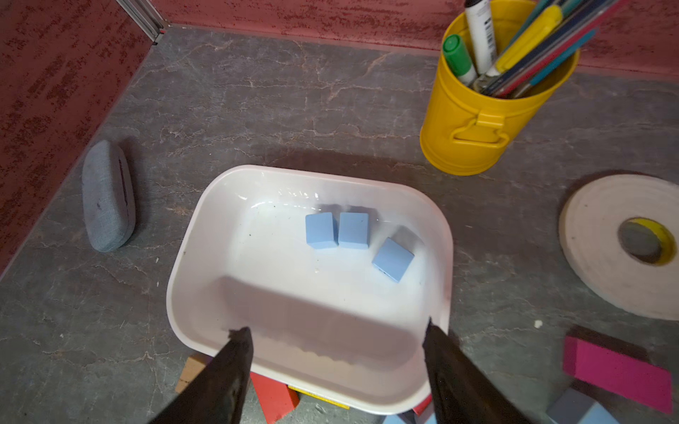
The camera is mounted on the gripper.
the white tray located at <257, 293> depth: 26.8 cm
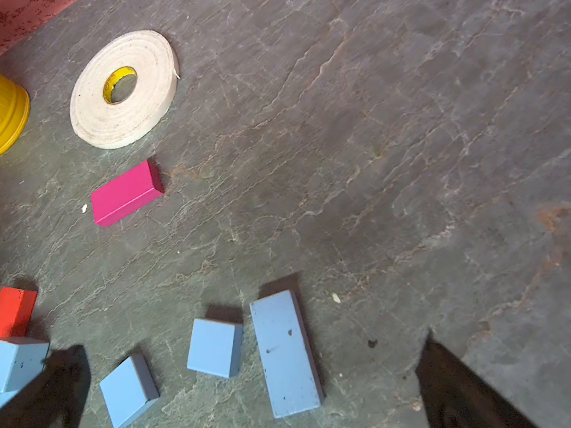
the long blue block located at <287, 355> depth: 21.0 cm
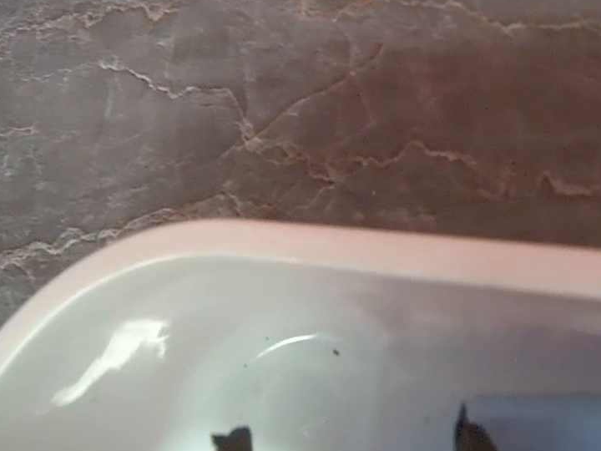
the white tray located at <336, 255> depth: 8.2 cm
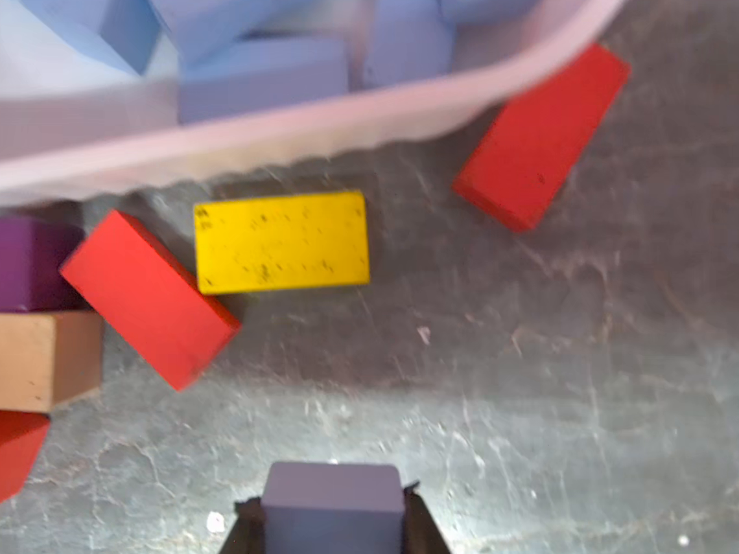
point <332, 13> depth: 16.4 cm
